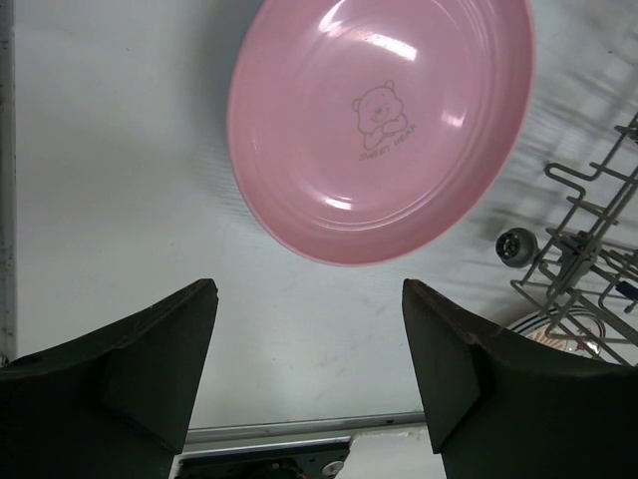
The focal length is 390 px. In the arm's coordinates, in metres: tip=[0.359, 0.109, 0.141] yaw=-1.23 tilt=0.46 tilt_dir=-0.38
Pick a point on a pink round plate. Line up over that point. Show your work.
Pink round plate: at (379, 120)
Spot straight below the gripper: (260, 189)
Offset right in the picture ≈ 0.083 m
Offset up in the picture ≈ 0.028 m
Picture right, in the arm's axes = (cos(yaw), sin(yaw)) = (cos(-1.23), sin(-1.23)) = (0.334, -0.942)
Picture up, in the arm's axes = (-sin(yaw), cos(yaw)) = (0.942, 0.334)
Move = offset right × picture right + offset up × picture up = 0.083 × (0.334, -0.942) + 0.028 × (0.942, 0.334) = (0.054, -0.069) m
New position = tip + move = (0.359, 0.109) + (0.054, -0.069) = (0.413, 0.040) m
Length of the move = √(0.054² + (-0.069)²) = 0.088 m
Lined up already (within 0.02 m)? 0.088 ≥ 0.02, so no
